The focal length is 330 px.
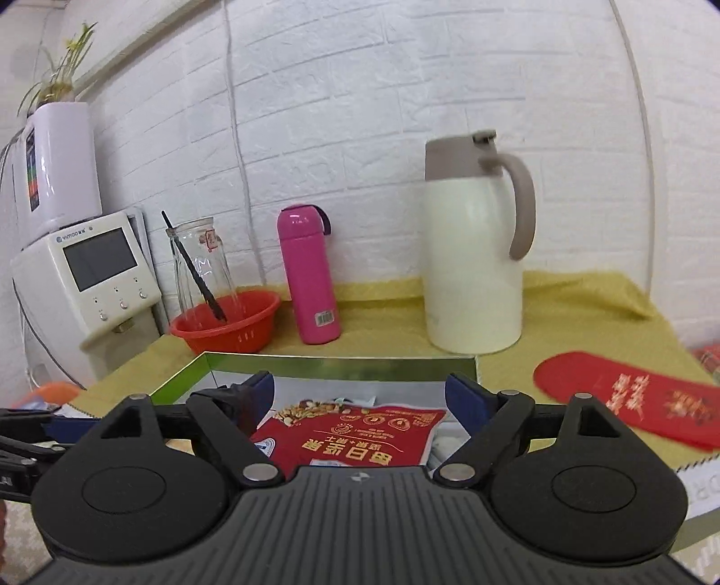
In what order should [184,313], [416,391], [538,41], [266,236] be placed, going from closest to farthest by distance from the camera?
1. [416,391]
2. [538,41]
3. [184,313]
4. [266,236]

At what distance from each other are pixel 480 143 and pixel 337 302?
0.325 metres

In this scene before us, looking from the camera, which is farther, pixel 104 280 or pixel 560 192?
pixel 104 280

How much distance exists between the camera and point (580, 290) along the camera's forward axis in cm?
41.5

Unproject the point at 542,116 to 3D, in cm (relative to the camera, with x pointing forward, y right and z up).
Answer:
(37.9, 25.7, 25.0)

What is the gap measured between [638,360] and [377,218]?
41.0 cm

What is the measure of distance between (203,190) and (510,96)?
1.785 ft

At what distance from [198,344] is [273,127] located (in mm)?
359

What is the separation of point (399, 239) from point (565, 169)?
27.6 centimetres

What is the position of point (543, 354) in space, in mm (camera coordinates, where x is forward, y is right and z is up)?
(350, 214, -73)

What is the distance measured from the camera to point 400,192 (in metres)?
0.475

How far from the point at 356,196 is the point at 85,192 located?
58.3 cm

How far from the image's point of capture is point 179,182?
1.865 ft

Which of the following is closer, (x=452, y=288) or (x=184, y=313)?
(x=452, y=288)

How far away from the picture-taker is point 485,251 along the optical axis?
1.157 ft

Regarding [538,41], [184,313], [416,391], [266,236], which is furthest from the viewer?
[266,236]

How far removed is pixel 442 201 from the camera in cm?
36.2

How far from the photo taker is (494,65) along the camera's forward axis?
1.219ft

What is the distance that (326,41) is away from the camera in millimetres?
418

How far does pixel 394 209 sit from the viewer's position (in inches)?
19.09

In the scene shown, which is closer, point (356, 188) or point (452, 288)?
point (452, 288)

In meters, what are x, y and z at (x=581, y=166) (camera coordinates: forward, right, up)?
(0.385, 0.319, 0.182)

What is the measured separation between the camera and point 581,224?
1.352 ft
